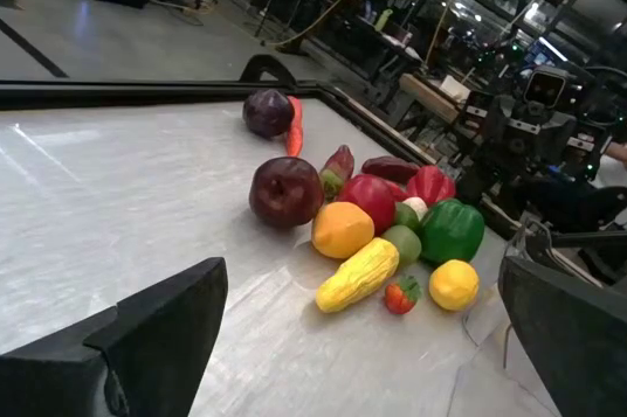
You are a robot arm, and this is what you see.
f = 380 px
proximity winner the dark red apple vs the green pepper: dark red apple
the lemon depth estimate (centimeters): 38.9
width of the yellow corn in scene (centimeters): 3.5
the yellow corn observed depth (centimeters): 32.3
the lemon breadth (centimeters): 5.5
